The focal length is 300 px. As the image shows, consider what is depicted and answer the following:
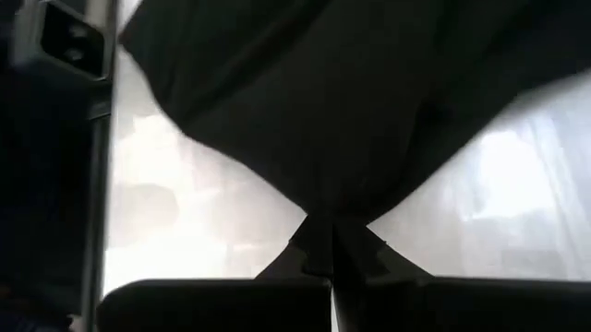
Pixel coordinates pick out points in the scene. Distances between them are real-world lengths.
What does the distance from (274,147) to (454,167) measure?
87 mm

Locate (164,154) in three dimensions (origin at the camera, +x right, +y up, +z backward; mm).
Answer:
(-90, 9, -201)

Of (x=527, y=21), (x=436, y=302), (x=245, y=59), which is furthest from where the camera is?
(x=245, y=59)

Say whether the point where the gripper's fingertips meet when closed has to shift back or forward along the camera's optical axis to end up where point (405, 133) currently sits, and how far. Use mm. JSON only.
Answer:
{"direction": "forward", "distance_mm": 29}

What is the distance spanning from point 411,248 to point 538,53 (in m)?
0.101

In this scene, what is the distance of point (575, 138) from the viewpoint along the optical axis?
0.121 meters

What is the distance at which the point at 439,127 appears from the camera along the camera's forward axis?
0.138 metres

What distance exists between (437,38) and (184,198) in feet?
0.544

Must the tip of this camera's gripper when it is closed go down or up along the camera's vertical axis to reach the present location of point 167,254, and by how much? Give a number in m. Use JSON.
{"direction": "down", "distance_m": 0.035}

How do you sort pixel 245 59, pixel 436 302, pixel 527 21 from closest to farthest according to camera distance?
1. pixel 436 302
2. pixel 527 21
3. pixel 245 59

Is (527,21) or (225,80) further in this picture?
(225,80)

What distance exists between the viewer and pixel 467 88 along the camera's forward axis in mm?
134

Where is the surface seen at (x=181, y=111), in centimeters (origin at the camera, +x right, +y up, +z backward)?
(-7.3, 3.6, -18.9)

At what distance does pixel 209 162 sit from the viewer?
186 mm

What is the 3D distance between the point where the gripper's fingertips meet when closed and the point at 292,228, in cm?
5.0

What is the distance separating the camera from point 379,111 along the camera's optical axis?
144mm

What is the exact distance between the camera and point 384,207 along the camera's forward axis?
0.139 m

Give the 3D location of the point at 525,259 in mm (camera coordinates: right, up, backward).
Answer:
(91, -37, -118)

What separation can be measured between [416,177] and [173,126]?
15.9 centimetres

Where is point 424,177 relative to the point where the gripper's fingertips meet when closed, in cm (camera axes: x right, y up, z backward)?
(4.8, 1.4, -2.7)

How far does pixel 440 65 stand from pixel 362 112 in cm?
4.1

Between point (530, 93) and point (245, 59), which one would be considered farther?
point (245, 59)

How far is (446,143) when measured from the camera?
13.6 centimetres

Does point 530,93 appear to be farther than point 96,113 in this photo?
No

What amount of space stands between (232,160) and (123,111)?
10.8cm

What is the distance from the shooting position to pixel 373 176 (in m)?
0.137

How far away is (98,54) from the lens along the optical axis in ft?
0.716
